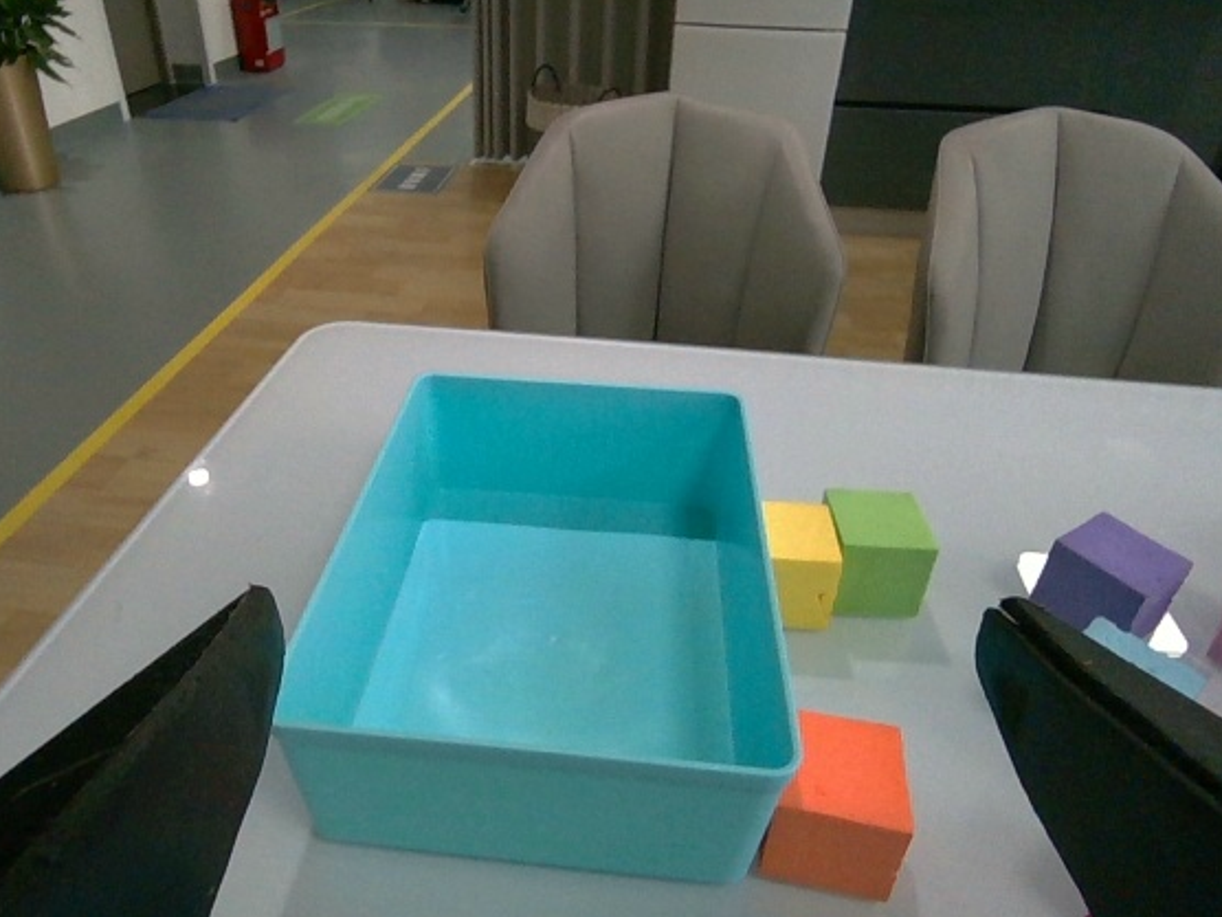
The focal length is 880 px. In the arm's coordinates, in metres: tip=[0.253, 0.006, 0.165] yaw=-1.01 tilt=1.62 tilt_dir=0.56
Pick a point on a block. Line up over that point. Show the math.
Block: pixel (840, 827)
Spot straight below the gripper: below the picture
Gap right in the picture: about 0.136 m
Gap up in the picture: about 0.194 m
Picture right, in the arm's axes = (cos(yaw), sin(yaw)) = (cos(-1.01), sin(-1.01)) = (0.532, -0.847)
Picture up, in the arm's axes = (-sin(yaw), cos(yaw)) = (0.847, 0.532)
Move = gap right * picture right + gap up * picture up = 0.136 * (0.532, -0.847) + 0.194 * (0.847, 0.532) = (0.237, -0.012) m
Goal = tip + move = (0.253, 0.006) + (0.237, -0.012) = (0.490, -0.006) m
Distance to move = sqrt(0.237^2 + (-0.012)^2) = 0.237 m
Already lined up (within 0.02 m)? 0.237 >= 0.02, so no
